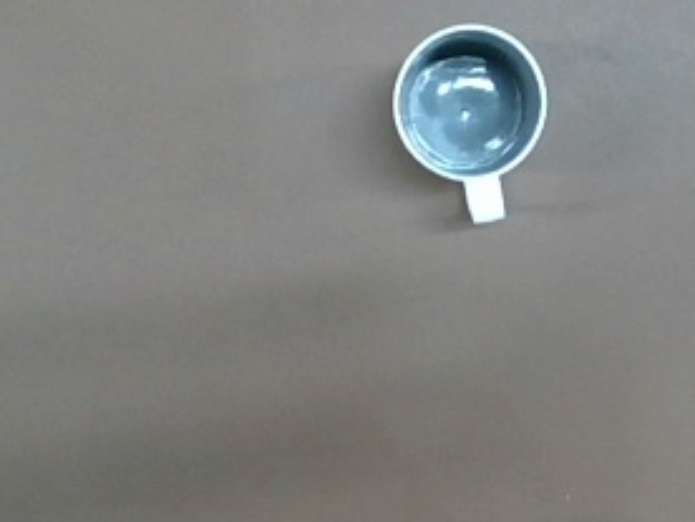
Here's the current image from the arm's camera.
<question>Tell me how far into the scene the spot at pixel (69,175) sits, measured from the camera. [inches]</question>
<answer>25.5 in</answer>
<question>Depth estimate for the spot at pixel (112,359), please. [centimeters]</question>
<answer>66.1 cm</answer>
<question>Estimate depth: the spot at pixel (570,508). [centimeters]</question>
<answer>64.0 cm</answer>
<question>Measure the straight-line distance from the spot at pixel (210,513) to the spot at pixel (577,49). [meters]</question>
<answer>0.390 m</answer>
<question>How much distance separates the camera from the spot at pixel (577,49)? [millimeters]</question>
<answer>601 mm</answer>
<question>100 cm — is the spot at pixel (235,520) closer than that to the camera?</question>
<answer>Yep</answer>
